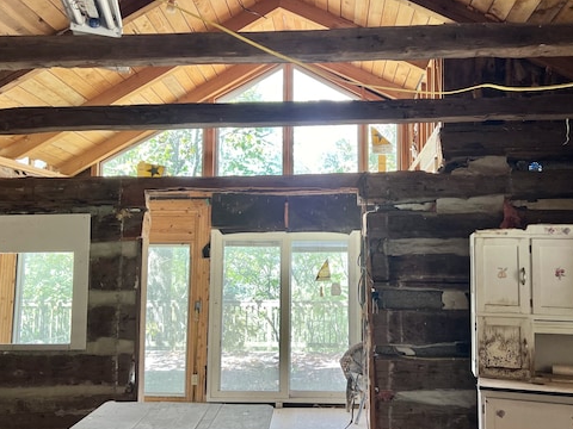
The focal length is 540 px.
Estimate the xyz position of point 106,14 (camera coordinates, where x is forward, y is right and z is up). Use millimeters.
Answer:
(2136, -716, 799)

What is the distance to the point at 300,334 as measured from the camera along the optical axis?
668cm

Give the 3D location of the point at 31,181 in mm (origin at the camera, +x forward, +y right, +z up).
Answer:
(4555, -2138, 278)

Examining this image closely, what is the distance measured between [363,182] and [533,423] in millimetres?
2037

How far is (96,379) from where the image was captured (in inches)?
172

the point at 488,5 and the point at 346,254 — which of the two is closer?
the point at 488,5

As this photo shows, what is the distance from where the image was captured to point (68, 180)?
4.54 m

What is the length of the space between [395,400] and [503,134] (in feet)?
7.33

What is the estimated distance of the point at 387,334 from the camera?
4144 millimetres

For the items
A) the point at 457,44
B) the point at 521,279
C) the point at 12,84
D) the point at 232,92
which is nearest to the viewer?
the point at 457,44

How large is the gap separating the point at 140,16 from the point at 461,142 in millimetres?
2715

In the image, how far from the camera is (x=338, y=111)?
3.70 m

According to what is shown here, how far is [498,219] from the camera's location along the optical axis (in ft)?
13.5

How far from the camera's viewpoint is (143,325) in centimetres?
455

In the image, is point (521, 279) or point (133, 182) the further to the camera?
point (133, 182)

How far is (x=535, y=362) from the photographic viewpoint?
12.0 feet

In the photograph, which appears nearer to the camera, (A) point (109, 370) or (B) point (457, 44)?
(B) point (457, 44)

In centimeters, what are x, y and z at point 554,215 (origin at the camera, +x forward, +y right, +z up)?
(410, 208, 0)

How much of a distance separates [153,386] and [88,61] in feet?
16.2

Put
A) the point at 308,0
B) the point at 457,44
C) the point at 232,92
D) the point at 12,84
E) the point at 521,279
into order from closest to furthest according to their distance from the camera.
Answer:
the point at 457,44, the point at 521,279, the point at 12,84, the point at 308,0, the point at 232,92

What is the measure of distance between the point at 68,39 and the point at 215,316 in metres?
4.54

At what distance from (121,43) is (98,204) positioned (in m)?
2.08

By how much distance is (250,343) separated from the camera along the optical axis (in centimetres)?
671
